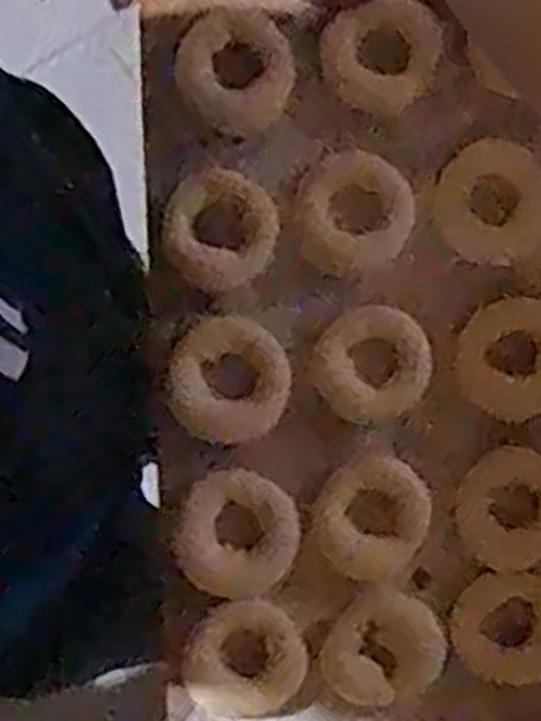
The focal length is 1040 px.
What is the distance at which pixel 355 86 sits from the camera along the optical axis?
0.622m

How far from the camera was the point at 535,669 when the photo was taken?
23.20 inches

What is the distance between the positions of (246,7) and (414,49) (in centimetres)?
10.3

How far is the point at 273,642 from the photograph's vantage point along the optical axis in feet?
1.940

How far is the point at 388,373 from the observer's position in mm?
604

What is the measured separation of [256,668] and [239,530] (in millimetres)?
80

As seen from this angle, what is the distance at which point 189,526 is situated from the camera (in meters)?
0.601

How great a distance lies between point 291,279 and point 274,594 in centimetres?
18.4

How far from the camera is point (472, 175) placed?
0.622m

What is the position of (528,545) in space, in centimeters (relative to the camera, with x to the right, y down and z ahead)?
(15.2, 10.9, 59.6)

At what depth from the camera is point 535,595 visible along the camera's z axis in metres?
0.594

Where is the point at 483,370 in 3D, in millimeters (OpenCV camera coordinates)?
(126, 6, 609)

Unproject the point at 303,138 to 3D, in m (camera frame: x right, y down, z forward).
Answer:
(0.020, -0.132, 0.634)

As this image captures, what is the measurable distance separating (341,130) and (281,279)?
0.316 feet

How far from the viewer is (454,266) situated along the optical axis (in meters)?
0.622

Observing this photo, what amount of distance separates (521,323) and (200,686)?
0.284m

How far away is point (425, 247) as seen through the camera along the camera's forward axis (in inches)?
24.49

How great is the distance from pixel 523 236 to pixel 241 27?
209 mm
